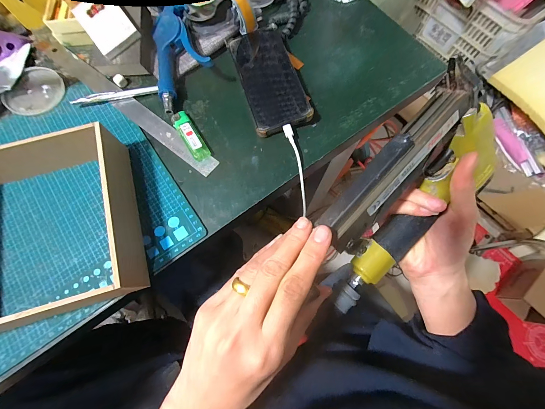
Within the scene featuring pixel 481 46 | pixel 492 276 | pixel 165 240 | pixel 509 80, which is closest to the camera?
pixel 165 240

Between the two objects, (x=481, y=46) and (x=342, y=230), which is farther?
(x=481, y=46)

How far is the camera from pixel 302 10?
388 millimetres

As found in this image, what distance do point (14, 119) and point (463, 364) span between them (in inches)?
23.94

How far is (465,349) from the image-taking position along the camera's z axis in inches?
10.04

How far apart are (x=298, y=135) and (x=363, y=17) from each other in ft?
0.814

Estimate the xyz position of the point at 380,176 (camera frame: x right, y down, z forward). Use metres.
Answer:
(0.078, -0.020, 0.176)

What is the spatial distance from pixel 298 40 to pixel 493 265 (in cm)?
108.6

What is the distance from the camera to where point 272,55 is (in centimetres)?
34.3

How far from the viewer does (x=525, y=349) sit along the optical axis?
0.875 meters

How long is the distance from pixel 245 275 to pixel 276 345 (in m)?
0.046

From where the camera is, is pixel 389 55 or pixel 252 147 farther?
pixel 389 55

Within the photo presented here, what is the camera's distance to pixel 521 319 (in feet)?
2.914

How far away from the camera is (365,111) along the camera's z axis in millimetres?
346

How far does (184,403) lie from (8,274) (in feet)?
0.863

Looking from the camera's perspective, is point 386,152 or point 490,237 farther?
point 490,237

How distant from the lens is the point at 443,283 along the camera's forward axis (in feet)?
0.840

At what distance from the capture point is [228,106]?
0.342m

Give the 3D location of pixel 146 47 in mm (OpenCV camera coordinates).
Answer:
(-177, -220, 344)

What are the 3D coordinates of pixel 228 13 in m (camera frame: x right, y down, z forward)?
(-0.060, -0.258, 0.332)

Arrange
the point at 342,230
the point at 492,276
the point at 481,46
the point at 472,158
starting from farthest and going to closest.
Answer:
the point at 492,276
the point at 481,46
the point at 472,158
the point at 342,230

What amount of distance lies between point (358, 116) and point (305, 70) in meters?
0.107

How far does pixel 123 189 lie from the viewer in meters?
0.281
